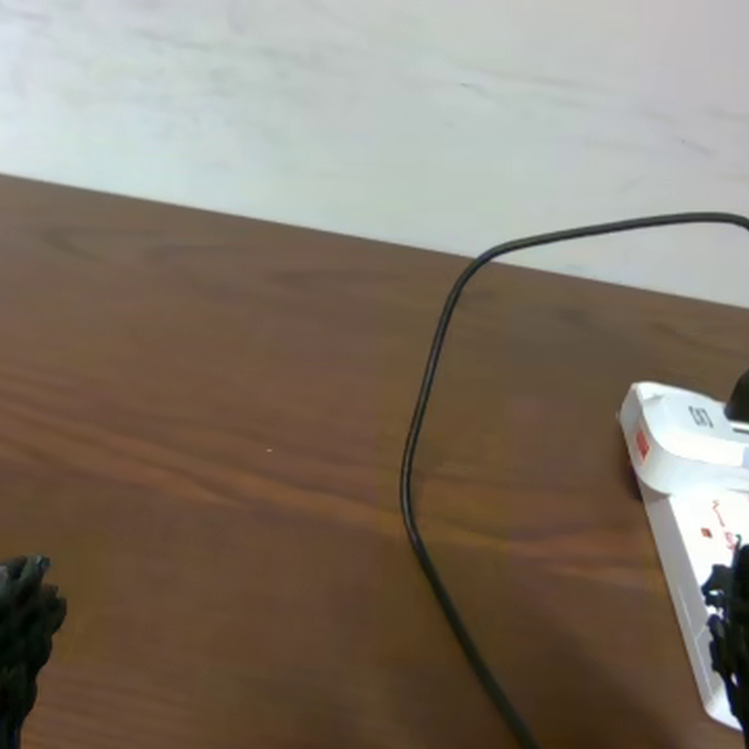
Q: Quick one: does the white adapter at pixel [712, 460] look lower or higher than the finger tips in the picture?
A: In the picture, the white adapter at pixel [712, 460] appears higher than the finger tips.
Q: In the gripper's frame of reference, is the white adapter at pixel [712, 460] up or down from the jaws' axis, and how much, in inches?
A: You'd move 3.9 inches down.
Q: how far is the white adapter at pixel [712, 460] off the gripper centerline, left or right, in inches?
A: Best guess: 6.3 inches to the right.
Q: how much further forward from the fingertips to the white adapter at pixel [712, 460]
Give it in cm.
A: It's 20.1 centimeters.
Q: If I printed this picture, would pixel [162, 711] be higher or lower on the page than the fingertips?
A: Pixel [162, 711] is lower in the picture.
